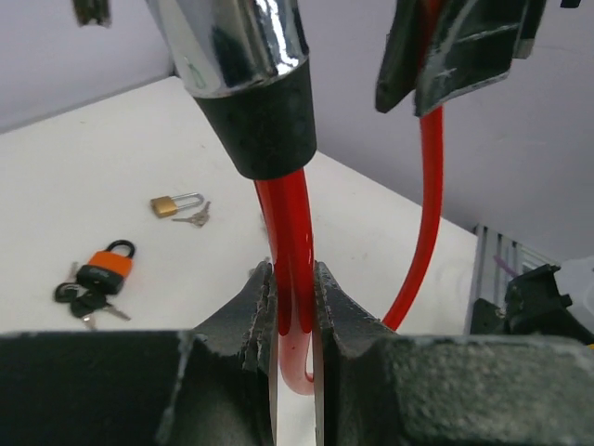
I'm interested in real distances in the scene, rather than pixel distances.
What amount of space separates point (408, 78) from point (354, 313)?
4.84 inches

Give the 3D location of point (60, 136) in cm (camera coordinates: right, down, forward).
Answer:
(-36.0, -13.8, 54.8)

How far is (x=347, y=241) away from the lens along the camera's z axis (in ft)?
1.847

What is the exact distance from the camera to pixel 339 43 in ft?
2.113

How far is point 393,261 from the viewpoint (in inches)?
22.02

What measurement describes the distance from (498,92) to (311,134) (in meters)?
0.618

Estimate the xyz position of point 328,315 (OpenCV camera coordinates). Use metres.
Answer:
(0.008, 0.022, 0.090)

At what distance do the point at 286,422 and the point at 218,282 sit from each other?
17.6 cm

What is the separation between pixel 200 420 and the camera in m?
0.044

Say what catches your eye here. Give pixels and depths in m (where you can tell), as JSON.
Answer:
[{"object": "chrome barrel", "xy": [246, 56], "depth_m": 0.066}, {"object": "red cable", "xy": [290, 231]}, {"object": "orange padlock", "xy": [108, 265], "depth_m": 0.394}]

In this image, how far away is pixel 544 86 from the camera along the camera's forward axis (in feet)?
1.794

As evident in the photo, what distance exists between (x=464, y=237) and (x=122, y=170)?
582 mm

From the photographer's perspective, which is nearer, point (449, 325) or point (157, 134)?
point (449, 325)

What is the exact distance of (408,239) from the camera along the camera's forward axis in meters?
0.608

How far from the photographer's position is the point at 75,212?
458 millimetres

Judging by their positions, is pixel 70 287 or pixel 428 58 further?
pixel 70 287

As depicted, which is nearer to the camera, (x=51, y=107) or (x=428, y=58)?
(x=428, y=58)

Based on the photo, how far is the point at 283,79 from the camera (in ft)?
0.231
